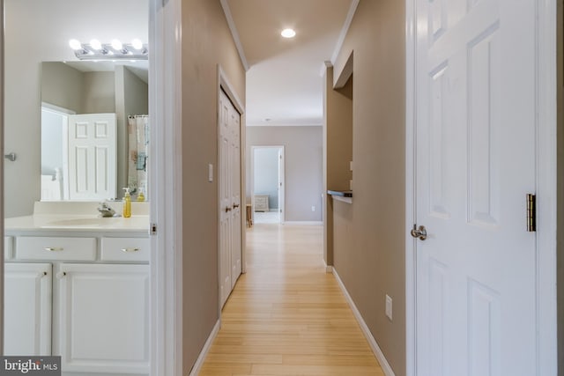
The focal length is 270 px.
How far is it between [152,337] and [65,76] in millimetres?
2093

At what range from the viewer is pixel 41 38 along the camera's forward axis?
2039 mm

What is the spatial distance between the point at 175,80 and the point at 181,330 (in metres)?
1.22

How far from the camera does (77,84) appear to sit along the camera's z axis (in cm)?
207

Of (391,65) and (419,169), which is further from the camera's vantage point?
(391,65)

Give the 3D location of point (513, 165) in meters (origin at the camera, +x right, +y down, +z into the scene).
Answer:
(0.60, -0.06, 0.70)

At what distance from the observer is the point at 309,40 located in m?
2.92

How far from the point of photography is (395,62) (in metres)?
1.41

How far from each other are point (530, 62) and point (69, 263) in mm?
2056

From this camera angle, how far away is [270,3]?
2287 mm

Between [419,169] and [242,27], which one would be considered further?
[242,27]

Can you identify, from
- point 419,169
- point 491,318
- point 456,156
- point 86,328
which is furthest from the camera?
point 86,328

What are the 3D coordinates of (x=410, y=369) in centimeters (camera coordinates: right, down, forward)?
(59, 84, 123)

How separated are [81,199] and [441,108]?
243cm

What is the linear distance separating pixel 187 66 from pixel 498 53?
1.34m

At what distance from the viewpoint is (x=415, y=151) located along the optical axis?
1190 millimetres

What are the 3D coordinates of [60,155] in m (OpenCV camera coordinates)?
(-1.73, -0.25, 2.08)

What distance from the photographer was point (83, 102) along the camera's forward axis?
2.06 metres

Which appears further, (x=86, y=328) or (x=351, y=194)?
(x=351, y=194)

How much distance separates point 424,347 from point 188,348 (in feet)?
3.81

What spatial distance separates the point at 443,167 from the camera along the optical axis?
1.01 meters

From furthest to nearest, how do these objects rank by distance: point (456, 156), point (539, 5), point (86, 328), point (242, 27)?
point (242, 27)
point (86, 328)
point (456, 156)
point (539, 5)

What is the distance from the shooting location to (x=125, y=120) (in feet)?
6.89
